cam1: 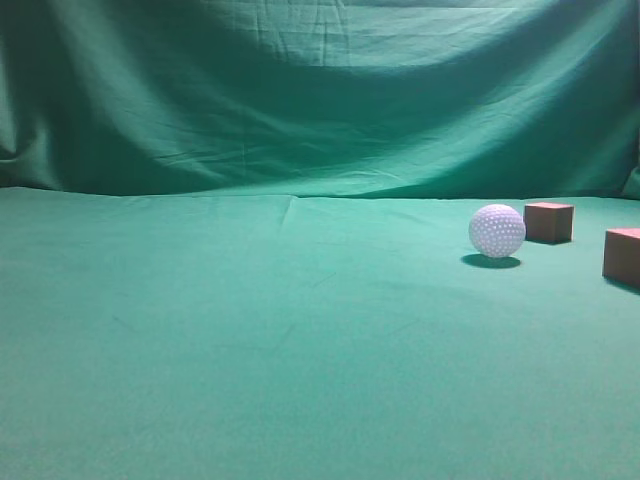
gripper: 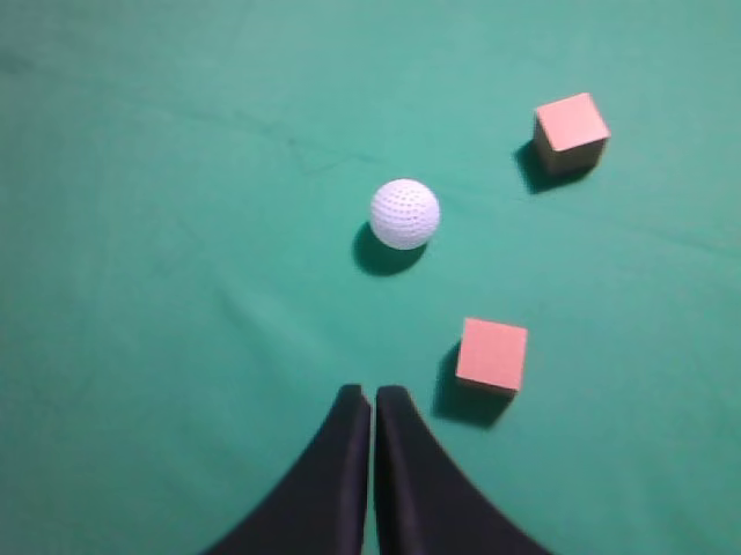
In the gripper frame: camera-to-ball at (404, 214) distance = 30.9cm
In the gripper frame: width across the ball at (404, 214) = 3.9cm
